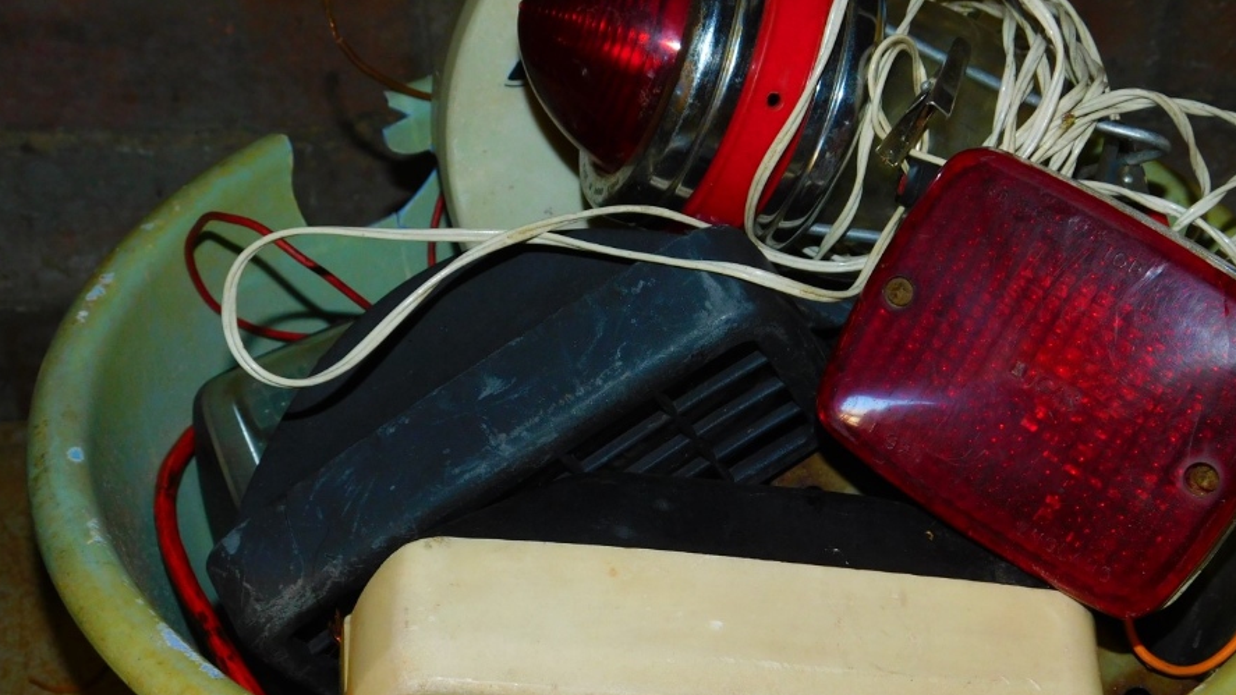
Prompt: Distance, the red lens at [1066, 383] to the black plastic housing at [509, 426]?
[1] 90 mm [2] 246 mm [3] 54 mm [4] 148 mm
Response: 4

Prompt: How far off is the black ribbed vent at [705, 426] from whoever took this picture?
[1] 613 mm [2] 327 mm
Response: 1

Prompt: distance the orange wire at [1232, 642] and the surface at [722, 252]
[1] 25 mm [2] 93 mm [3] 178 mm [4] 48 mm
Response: 3

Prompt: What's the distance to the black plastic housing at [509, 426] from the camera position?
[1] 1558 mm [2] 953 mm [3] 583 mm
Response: 3

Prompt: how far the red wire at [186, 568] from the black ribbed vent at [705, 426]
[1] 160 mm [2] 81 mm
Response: 1

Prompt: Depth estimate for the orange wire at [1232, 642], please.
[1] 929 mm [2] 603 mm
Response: 2

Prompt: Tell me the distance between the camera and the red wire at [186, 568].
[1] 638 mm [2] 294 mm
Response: 1

